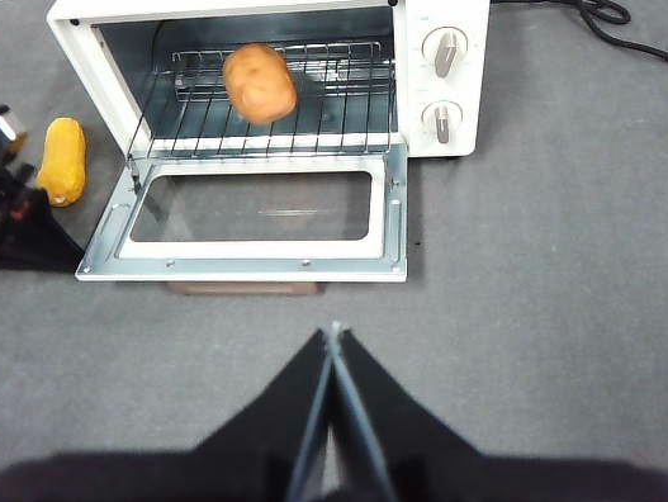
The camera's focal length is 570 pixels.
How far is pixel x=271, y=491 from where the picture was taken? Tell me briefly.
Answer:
Looking through the camera, pixel x=271, y=491 is about 2.5 inches away.
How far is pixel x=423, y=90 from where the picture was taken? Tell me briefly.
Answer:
Looking through the camera, pixel x=423, y=90 is about 19.6 inches away.
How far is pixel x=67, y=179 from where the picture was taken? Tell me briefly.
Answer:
Looking through the camera, pixel x=67, y=179 is about 23.4 inches away.
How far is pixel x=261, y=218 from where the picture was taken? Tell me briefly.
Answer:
Looking through the camera, pixel x=261, y=218 is about 22.8 inches away.
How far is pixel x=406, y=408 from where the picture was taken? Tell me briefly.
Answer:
Looking through the camera, pixel x=406, y=408 is about 3.7 inches away.
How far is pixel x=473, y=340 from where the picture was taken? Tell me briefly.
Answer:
Looking through the camera, pixel x=473, y=340 is about 18.8 inches away.
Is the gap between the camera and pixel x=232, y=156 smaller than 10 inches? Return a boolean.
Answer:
false
